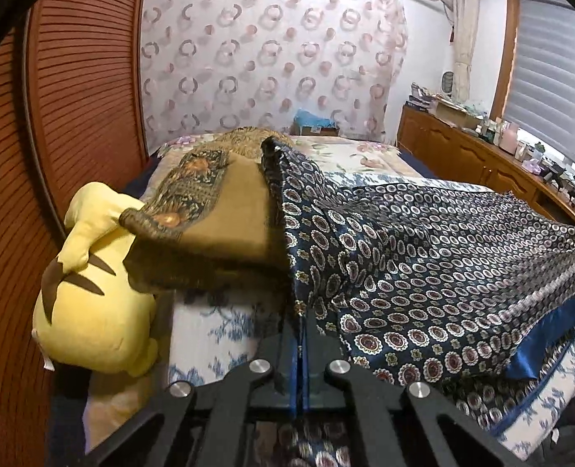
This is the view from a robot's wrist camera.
farther object (the ochre patterned blanket at pixel x=204, y=231 | the yellow plush toy at pixel x=96, y=289) ... yellow plush toy
the yellow plush toy at pixel x=96, y=289 distance from the ochre patterned blanket at pixel x=204, y=231 (mm) ... 275
which farther the spot at pixel x=114, y=111 vs the spot at pixel x=407, y=121 ... spot at pixel x=407, y=121
measured distance the spot at pixel x=407, y=121 to the spot at pixel x=309, y=81 (mm) ... 983
the spot at pixel x=354, y=110 vs the spot at pixel x=118, y=232 nearer camera ... spot at pixel x=118, y=232
distance from camera to the spot at pixel x=276, y=250 (mm) ... 198
